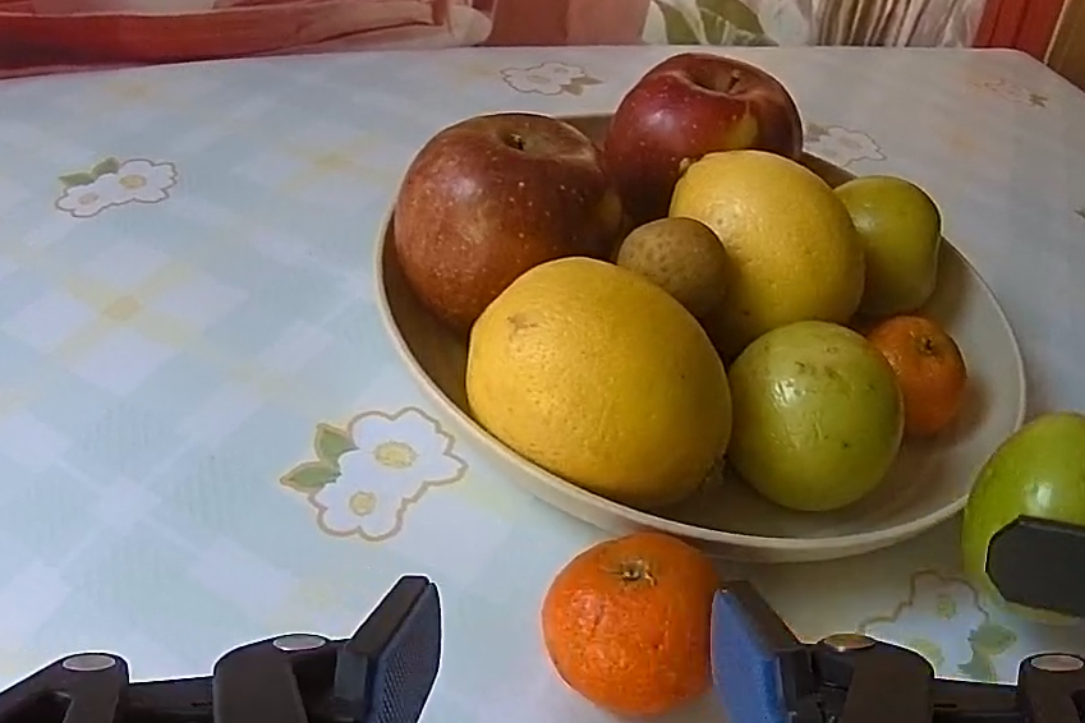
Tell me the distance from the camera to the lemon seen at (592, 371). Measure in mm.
around 194 mm

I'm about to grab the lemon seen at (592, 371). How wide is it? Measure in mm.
around 60 mm

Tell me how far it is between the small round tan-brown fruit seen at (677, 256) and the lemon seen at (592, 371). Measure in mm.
around 50 mm

